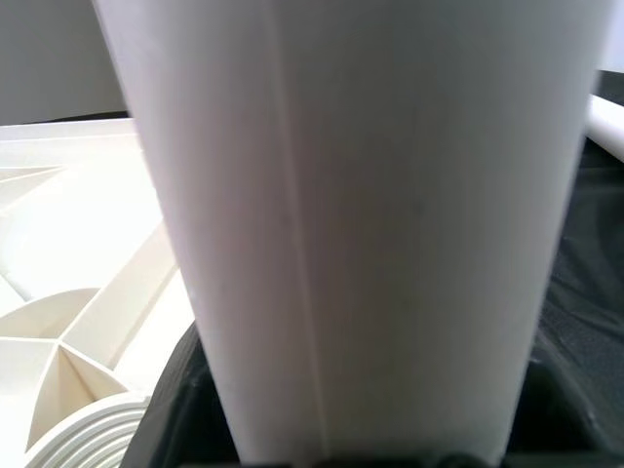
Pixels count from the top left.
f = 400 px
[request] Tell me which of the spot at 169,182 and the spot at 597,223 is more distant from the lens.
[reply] The spot at 597,223
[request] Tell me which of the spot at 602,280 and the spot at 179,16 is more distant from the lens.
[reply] The spot at 602,280
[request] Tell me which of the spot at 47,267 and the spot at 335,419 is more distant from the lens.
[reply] The spot at 47,267
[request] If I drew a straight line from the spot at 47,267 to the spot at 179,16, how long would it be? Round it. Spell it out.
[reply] Nine inches
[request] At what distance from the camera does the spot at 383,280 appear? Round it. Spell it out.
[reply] Two inches
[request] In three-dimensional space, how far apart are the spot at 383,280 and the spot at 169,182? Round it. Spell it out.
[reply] One inch
